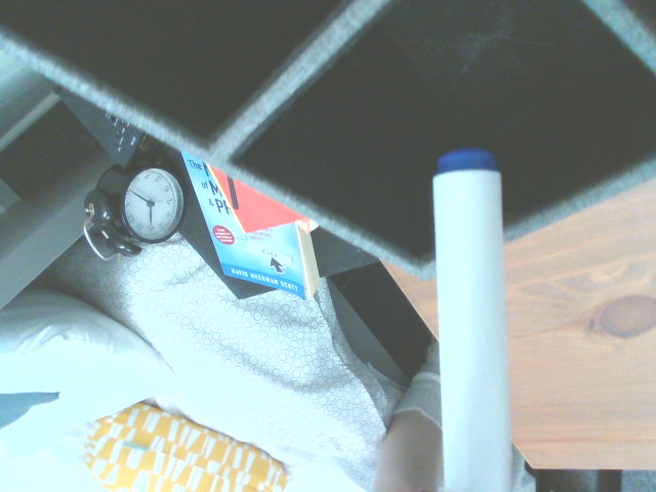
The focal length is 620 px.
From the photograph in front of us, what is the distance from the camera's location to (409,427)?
0.794 m

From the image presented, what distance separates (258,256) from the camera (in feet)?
2.348

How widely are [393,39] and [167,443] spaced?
0.863 m

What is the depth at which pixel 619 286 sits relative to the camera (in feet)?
0.867

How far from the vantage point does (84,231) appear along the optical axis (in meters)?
0.740

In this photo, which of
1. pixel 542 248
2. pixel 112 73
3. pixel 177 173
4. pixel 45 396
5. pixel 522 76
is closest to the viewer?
pixel 112 73

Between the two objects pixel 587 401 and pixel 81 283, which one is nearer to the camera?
pixel 587 401

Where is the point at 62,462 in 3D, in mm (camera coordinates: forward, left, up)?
(991, 422, -352)

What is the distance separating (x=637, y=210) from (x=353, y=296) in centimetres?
67.9

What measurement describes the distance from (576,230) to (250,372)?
2.133 feet

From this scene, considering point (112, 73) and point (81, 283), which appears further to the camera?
point (81, 283)

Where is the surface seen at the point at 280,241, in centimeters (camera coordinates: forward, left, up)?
(68.1, 5.4, -0.1)

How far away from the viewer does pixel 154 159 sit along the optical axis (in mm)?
703

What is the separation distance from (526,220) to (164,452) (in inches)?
34.89

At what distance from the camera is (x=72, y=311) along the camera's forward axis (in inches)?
32.96

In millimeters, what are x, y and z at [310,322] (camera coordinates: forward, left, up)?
(813, 25, -108)

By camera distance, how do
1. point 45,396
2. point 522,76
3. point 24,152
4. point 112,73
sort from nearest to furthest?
point 112,73 → point 522,76 → point 45,396 → point 24,152

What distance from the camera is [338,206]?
199 millimetres

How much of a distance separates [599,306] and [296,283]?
1.533ft

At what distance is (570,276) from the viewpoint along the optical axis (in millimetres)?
273

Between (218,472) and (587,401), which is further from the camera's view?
(218,472)

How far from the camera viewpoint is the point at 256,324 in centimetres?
81.8

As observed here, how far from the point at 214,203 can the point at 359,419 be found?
35.2cm
